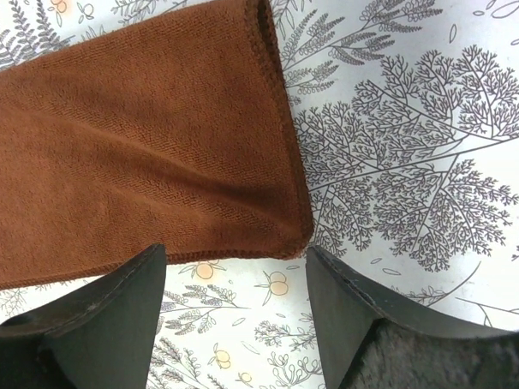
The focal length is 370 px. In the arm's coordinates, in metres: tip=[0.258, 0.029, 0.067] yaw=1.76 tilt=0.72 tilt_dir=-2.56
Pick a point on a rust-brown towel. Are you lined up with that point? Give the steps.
Rust-brown towel: pixel (114, 149)
Going straight down, the gripper lands at: (268, 218)
Offset right in the image ≈ -0.099 m
Offset up in the image ≈ 0.034 m
Image right, in the arm's axes = (cos(yaw), sin(yaw)) = (cos(1.76), sin(1.76)) = (-0.188, 0.982)
Image up, in the arm's axes = (-sin(yaw), cos(yaw)) = (-0.982, -0.188)
Move = offset right × image right + offset up × image up = -0.099 × (-0.188, 0.982) + 0.034 × (-0.982, -0.188) = (-0.015, -0.104) m
Target = tip + move = (0.258, 0.029) + (-0.015, -0.104) = (0.243, -0.075) m
Length of the move = √((-0.015)² + (-0.104)²) = 0.105 m
Lined up (within 0.02 m)? 0.105 ≥ 0.02, so no
